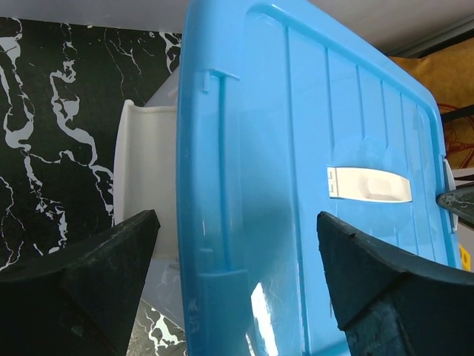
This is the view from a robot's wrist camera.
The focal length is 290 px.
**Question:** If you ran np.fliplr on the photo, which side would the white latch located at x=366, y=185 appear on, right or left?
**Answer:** left

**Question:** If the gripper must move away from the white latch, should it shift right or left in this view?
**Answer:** left

